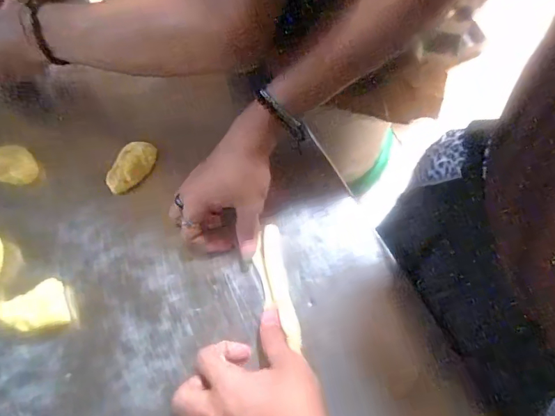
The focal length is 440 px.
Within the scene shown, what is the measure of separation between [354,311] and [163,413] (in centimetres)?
18.5

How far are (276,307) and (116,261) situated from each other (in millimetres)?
165

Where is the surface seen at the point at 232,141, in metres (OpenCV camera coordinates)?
(-0.040, -0.061, 0.400)

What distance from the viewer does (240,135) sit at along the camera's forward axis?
39.3cm

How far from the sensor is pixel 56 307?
43.4 cm

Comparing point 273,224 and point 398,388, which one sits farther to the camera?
point 273,224

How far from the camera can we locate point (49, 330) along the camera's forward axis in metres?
0.43

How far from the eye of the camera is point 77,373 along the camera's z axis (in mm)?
419

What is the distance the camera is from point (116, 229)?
0.47 m

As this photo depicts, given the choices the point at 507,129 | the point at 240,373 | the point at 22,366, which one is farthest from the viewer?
the point at 22,366

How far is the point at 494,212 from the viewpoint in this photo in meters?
0.34

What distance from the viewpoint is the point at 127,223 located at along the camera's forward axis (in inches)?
18.60

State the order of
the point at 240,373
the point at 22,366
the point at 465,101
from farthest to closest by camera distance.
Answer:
1. the point at 465,101
2. the point at 22,366
3. the point at 240,373

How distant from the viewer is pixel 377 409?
0.38m

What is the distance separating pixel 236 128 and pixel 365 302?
0.659 feet

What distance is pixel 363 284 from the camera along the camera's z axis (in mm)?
431

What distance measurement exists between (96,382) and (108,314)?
0.06 m

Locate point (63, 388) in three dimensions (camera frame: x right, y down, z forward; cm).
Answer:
(-18.4, 15.4, 41.7)

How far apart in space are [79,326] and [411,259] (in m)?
0.31

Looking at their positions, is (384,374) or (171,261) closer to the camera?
(384,374)

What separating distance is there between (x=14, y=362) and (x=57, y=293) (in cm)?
6.4

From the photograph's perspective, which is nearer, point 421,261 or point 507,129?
point 507,129

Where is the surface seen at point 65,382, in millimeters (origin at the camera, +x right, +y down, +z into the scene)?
(-184, 149, 418)
